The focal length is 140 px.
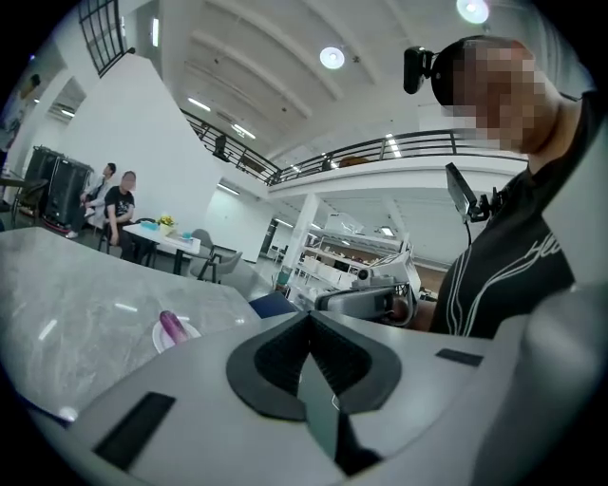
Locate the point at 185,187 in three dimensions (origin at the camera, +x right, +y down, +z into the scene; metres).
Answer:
(-2.312, -1.040, 2.189)

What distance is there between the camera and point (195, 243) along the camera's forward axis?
52.63 inches

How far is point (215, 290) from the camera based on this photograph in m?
0.626

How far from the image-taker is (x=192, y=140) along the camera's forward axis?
6.739ft

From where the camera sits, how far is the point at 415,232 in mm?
3369

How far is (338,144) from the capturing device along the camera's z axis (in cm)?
546.7

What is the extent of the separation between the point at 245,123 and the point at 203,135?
129.34 inches

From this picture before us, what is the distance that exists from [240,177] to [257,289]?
3.376 m

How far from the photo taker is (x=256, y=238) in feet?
20.019

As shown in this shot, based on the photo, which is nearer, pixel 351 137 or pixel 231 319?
pixel 231 319

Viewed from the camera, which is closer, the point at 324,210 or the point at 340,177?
the point at 340,177

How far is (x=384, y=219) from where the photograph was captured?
365.5cm

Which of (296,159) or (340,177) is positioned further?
(296,159)

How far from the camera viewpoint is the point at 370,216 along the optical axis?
379.6 centimetres

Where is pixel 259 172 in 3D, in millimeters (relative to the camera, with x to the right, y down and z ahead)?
(-1670, -2503, 4762)

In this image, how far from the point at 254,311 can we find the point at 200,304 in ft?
0.757

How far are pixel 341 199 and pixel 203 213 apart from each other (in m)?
3.174

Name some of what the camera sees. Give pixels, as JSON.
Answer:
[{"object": "eggplant", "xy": [172, 327]}]
